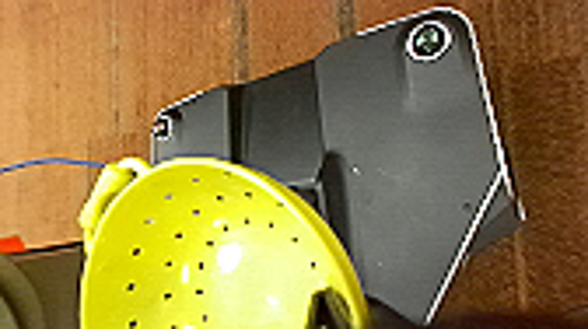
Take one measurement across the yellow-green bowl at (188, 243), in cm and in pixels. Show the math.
Physical span ≈ 11.1 cm
Opposite edges: (85, 243), (337, 243)
Apparent span = 337 - 85 = 252 px
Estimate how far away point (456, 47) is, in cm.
40.7
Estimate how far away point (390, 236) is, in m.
0.428
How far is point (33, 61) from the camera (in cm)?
154.1
